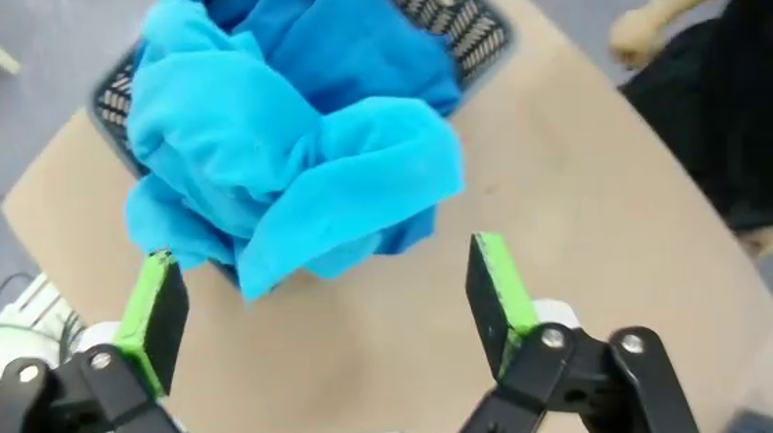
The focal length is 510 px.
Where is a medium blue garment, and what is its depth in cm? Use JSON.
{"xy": [262, 186], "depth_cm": 29.1}
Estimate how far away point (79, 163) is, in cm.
50.2
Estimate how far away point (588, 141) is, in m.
0.50
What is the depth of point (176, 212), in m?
0.36
